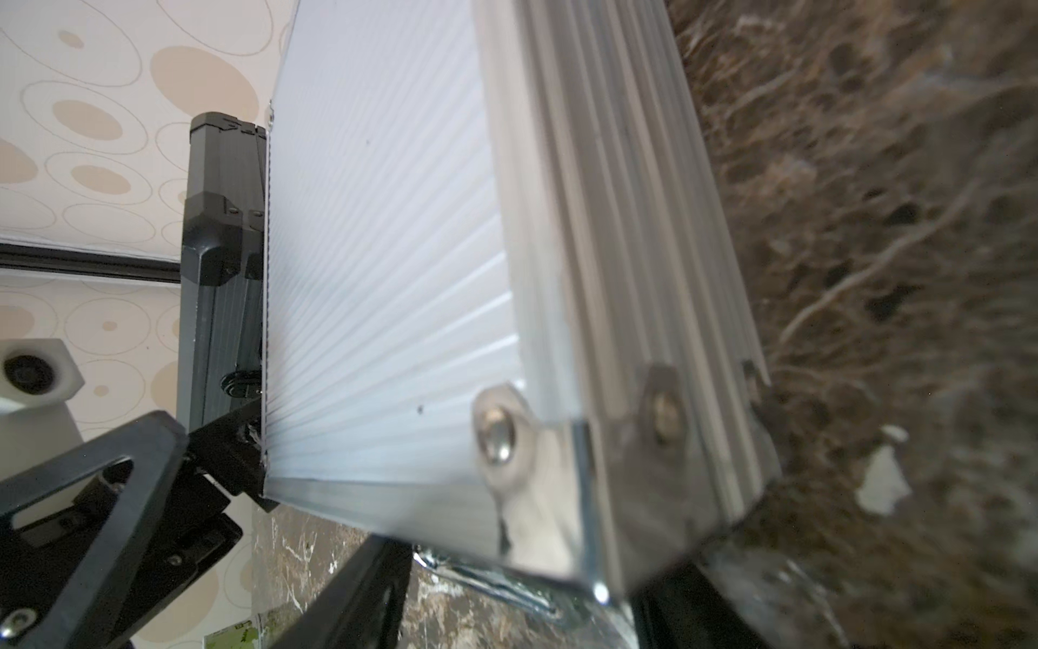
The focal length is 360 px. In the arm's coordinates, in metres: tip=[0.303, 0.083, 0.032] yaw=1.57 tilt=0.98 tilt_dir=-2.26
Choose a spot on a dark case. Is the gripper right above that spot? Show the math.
Dark case: pixel (221, 251)
Spot straight below the gripper: (581, 504)
Error right in the picture ≈ -0.272 m
Error up in the picture ≈ 0.116 m
Picture right, in the arm's axes = (cos(yaw), sin(yaw)) = (cos(1.57), sin(1.57)) = (0.001, 1.000)
Picture up, in the arm's axes = (-sin(yaw), cos(yaw)) = (-1.000, 0.001)
Move = error right * picture right + error up * picture up = -0.272 * (0.001, 1.000) + 0.116 * (-1.000, 0.001) = (-0.116, -0.272) m
Target = tip + move = (0.303, 0.083) + (-0.116, -0.272) = (0.187, -0.189) m
Length of the move = sqrt((-0.116)^2 + (-0.272)^2) = 0.296 m
Lined up (within 0.02 m)? 0.296 >= 0.02, so no
